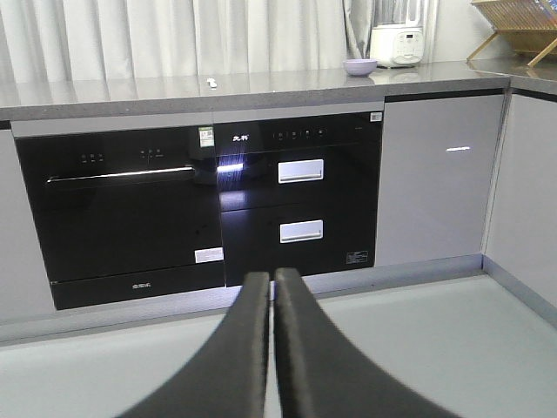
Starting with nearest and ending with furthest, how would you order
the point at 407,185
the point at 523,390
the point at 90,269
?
1. the point at 523,390
2. the point at 90,269
3. the point at 407,185

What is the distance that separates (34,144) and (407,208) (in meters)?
1.296

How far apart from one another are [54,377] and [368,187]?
121.8cm

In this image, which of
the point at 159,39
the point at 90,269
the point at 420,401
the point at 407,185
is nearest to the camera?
the point at 420,401

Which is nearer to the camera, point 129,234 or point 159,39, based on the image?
point 129,234

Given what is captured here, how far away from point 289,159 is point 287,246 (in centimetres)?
34.1

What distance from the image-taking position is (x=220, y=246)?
1.565m

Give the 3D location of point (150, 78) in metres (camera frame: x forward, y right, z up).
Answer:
(1.844, -0.504, 0.476)

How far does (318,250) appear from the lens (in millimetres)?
1657

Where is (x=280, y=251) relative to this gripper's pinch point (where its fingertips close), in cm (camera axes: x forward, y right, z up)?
(150.4, 4.2, -19.5)

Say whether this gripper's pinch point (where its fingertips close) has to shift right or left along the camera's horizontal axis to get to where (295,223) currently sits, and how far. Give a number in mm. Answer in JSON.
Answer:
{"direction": "right", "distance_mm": 95}

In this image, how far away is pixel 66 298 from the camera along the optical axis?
1.511 metres

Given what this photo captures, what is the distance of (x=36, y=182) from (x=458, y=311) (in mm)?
1518

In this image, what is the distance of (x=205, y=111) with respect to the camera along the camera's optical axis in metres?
1.375

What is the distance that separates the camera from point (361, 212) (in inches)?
64.28

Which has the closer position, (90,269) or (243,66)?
(90,269)

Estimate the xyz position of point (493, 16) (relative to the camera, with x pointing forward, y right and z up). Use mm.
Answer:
(1977, 1008, 791)

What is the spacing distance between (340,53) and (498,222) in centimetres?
99.5

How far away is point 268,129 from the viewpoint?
4.731 feet

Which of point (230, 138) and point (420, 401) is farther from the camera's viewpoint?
point (230, 138)

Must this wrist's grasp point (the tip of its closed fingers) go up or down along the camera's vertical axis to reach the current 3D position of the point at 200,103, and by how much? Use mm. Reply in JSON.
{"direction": "up", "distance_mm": 305}

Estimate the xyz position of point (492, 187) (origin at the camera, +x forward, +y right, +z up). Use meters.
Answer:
(1.692, 0.859, 0.014)

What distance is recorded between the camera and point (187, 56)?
6.266ft

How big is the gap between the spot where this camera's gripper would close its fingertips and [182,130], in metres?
1.316

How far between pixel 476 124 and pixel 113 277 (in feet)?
4.584

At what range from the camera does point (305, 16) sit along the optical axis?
1.951 metres

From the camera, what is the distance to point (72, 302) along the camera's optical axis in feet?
4.996
